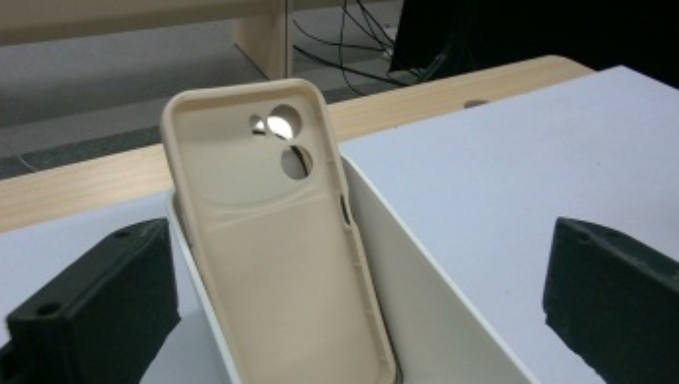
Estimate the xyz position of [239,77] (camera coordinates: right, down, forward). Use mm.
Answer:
(-452, -512, 1923)

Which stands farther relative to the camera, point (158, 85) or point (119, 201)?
point (158, 85)

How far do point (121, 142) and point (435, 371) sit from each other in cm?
156.3

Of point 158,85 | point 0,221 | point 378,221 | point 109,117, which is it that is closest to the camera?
point 378,221

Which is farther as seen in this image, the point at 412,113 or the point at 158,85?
the point at 158,85

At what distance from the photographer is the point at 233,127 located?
0.673 feet

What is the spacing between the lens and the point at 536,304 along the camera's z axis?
0.952ft

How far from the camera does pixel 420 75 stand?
1.686 metres

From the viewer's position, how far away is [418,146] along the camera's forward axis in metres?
0.420

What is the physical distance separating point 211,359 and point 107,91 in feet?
6.019

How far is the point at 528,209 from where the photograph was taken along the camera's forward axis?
363 millimetres

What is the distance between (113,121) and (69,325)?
5.782 feet

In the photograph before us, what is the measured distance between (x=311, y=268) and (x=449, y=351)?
0.076 meters

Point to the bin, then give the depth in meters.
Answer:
(459, 355), 0.176 meters

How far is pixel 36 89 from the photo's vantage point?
1.727 metres

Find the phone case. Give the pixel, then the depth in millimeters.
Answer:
(290,266), 210 millimeters

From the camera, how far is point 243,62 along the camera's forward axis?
2.050m

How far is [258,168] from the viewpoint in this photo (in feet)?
0.690

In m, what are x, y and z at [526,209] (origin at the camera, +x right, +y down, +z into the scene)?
(0.157, 0.015, 0.363)
